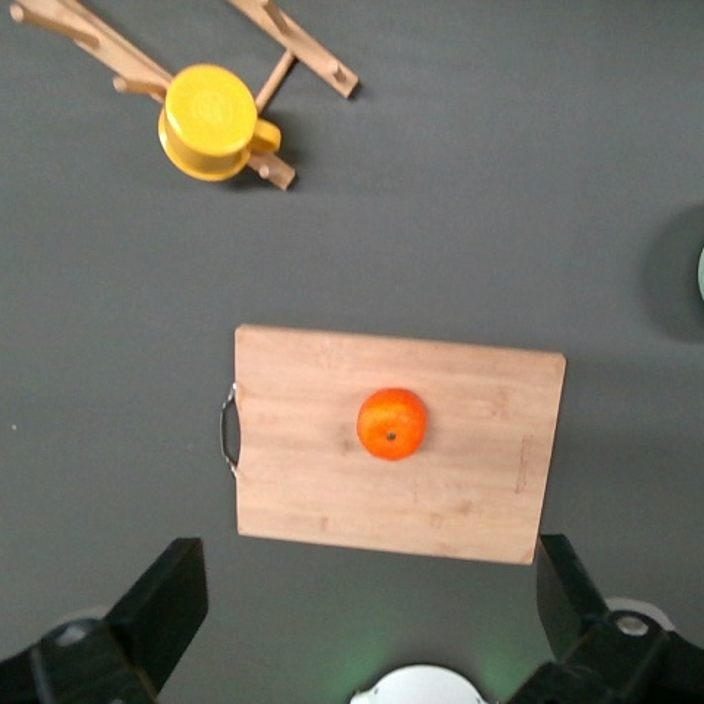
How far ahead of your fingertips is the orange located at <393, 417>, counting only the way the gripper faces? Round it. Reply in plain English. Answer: Roughly 36 centimeters.
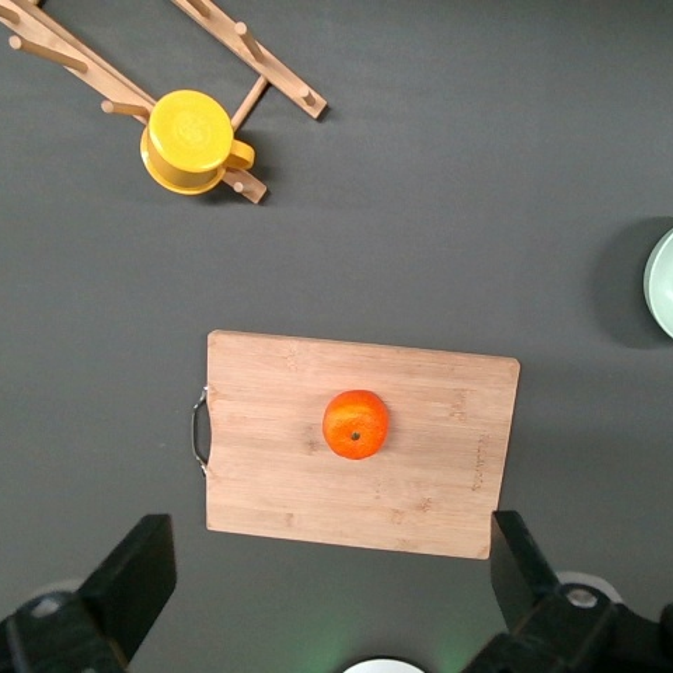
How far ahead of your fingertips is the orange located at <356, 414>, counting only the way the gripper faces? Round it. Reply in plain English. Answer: Roughly 37 centimeters.
